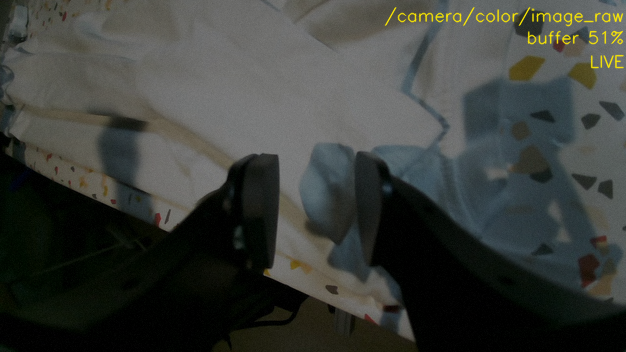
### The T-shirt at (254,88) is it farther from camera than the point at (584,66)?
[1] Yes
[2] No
[1] Yes

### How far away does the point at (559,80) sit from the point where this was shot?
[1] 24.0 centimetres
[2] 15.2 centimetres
[2] 15.2 centimetres

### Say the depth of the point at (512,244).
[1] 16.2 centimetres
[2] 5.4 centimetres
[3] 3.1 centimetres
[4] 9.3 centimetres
[1] 16.2 centimetres

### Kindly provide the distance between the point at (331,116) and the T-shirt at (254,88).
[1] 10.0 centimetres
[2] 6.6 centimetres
[2] 6.6 centimetres

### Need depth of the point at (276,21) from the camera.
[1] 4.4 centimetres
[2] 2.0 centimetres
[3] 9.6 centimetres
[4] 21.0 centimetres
[4] 21.0 centimetres

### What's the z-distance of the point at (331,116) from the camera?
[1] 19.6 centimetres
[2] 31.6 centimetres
[1] 19.6 centimetres

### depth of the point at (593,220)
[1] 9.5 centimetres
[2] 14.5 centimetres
[2] 14.5 centimetres

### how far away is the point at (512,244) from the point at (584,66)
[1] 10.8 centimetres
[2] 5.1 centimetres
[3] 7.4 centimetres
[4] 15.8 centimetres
[1] 10.8 centimetres

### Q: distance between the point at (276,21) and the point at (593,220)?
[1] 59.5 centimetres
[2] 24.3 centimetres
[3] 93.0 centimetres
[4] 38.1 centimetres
[2] 24.3 centimetres

